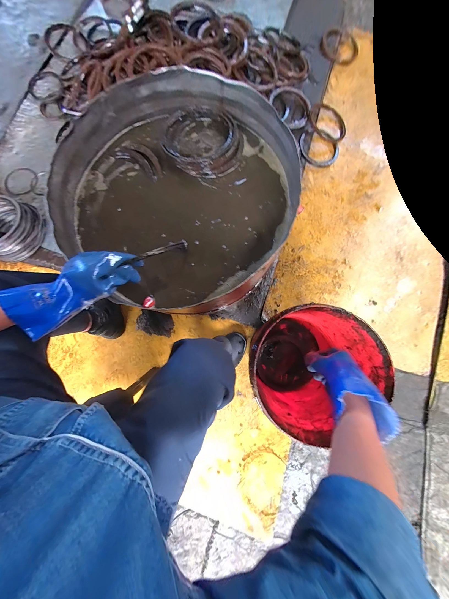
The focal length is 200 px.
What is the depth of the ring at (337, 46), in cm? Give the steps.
Endpoints: (319, 47), (358, 47)
Actual size ≈ 22.4 cm
Apparent size = 358 - 319 = 39 px
Distance = focal length · actual size / apparent size = 200 · 22.4 / 39 = 114.9 cm
